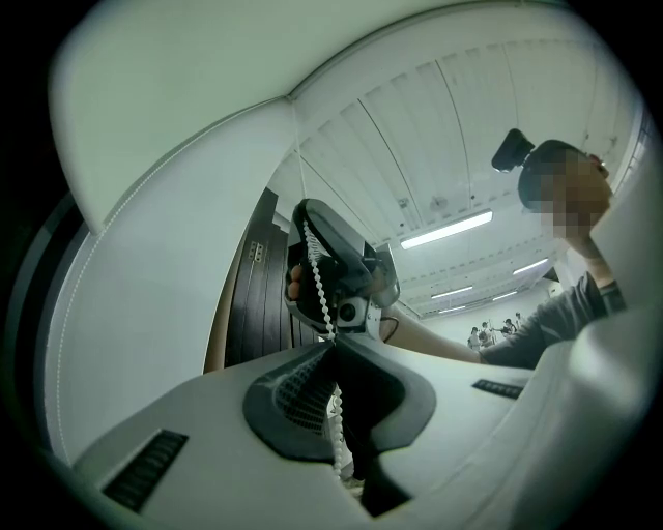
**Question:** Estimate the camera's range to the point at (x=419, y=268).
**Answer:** 323 cm

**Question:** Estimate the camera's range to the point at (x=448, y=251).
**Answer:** 259 cm

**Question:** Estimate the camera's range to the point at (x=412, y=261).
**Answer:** 298 cm

